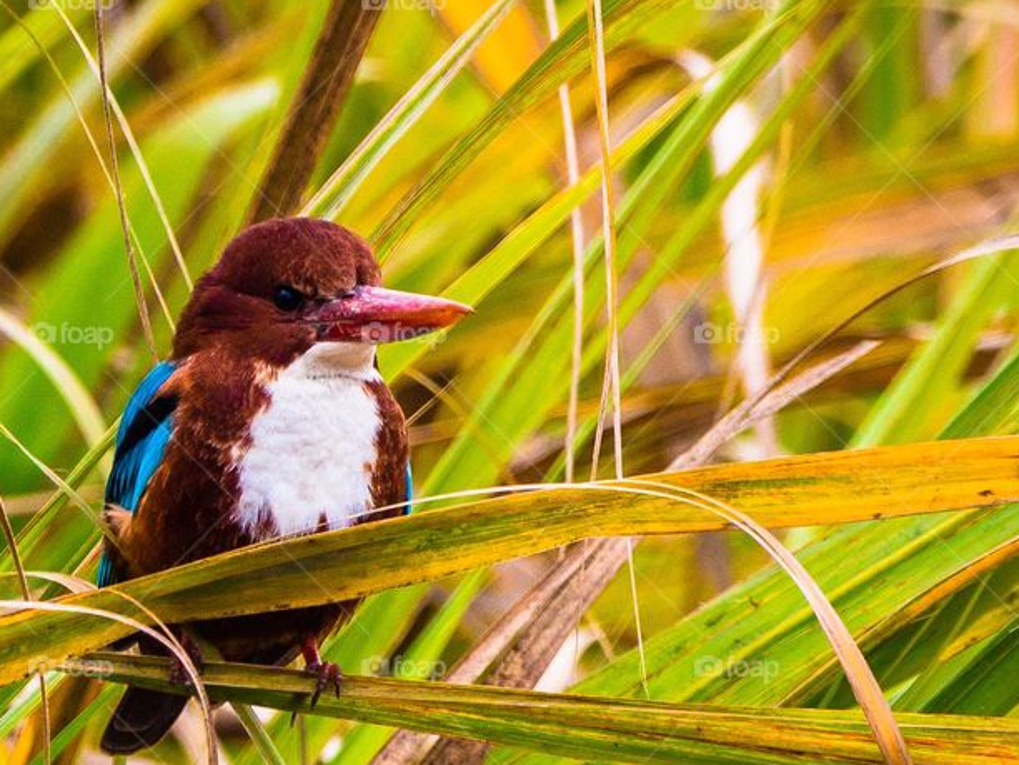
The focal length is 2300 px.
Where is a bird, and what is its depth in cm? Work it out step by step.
Pixel: (263, 437)
Edges: (144, 747), (343, 227)
Size in the image = √((343 − 144)² + (747 − 227)²) = 557 px
Actual size ≈ 19.3 cm
Depth = focal length × actual size ÷ size in the image = 2300 × 19.3 ÷ 557 = 79.7 cm
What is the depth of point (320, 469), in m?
0.792
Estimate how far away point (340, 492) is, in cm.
79.2
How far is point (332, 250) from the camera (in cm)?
78.0
